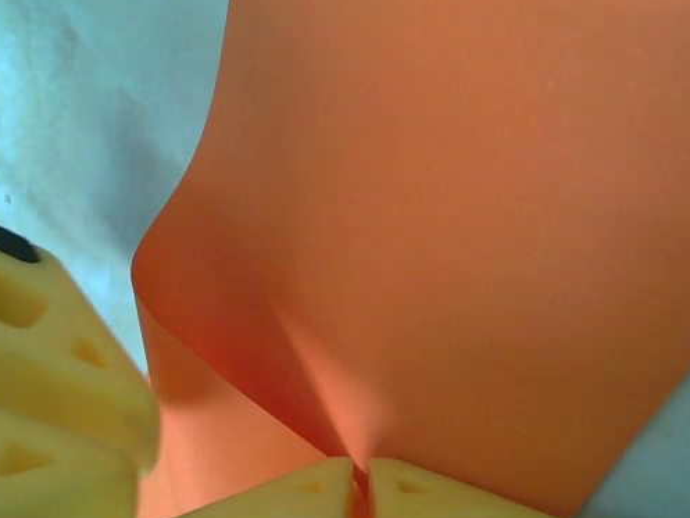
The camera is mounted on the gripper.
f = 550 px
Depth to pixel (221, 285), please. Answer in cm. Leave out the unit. 11.6
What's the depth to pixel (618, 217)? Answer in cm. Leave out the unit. 6.4
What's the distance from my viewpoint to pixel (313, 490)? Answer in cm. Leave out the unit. 7.7
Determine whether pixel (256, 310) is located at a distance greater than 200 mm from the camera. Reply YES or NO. NO
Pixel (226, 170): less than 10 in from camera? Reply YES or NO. YES
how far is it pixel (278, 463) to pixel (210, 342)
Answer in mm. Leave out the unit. 30
